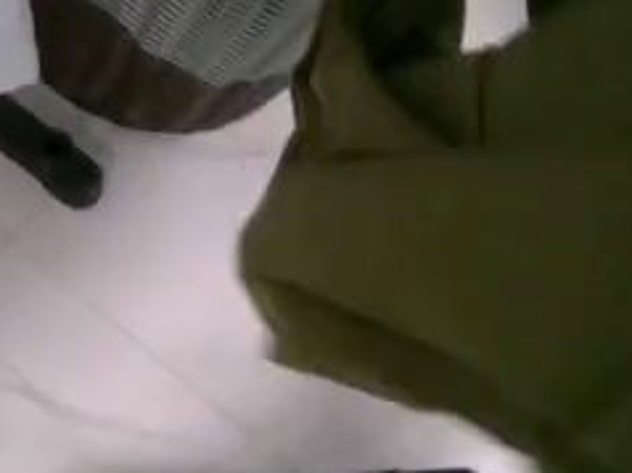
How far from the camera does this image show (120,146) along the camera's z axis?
77.8cm

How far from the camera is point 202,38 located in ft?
2.016

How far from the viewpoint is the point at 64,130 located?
75.8 cm

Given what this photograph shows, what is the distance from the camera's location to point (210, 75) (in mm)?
664

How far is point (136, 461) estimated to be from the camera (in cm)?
66.7

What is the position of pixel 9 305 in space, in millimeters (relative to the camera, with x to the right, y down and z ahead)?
(-253, 57, 676)

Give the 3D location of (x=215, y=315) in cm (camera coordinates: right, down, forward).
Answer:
(-8.9, 6.9, 74.7)

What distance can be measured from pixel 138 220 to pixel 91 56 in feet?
0.497

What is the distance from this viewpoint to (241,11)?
576 millimetres

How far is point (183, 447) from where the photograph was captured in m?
0.688

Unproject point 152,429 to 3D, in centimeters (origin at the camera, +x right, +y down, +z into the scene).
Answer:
(-13.3, 15.7, 68.3)

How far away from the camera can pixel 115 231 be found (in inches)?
29.22

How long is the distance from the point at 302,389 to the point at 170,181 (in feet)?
0.730

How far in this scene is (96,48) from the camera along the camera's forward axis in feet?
2.227

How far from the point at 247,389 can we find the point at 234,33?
300 mm
